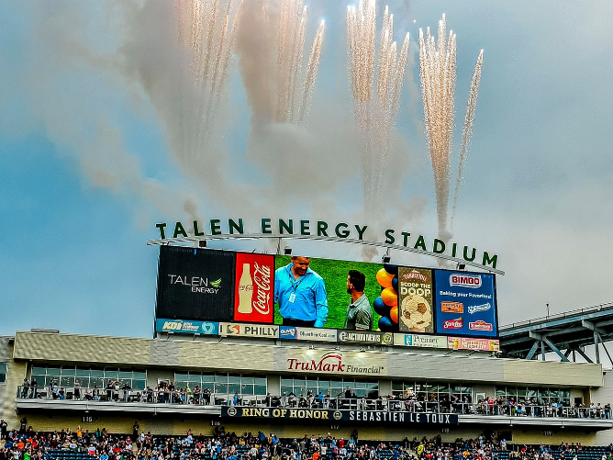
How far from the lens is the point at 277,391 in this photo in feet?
209

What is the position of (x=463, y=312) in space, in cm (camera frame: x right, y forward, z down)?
(1246, 6818, 655)

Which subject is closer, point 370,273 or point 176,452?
point 176,452

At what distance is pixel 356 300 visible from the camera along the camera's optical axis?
6608cm

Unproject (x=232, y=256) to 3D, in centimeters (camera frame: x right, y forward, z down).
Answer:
(-548, 6473, 200)

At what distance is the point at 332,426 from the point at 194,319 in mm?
12859

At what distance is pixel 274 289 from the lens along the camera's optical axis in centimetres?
6451

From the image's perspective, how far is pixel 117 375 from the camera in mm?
61592

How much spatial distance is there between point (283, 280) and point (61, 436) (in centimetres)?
1880

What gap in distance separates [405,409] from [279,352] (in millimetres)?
10233

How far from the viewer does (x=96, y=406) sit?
5853 centimetres

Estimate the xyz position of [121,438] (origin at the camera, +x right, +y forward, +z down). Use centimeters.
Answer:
(-1259, 5947, 1422)

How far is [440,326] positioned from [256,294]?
48.5 ft

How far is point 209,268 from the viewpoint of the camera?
63.9 metres

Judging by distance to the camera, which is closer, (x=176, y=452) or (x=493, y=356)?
(x=176, y=452)

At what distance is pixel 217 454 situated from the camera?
57.0 metres

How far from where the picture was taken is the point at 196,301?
63.0m

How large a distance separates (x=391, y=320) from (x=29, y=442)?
2715cm

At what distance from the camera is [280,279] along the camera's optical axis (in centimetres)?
6476

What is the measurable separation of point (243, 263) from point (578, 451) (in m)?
29.5
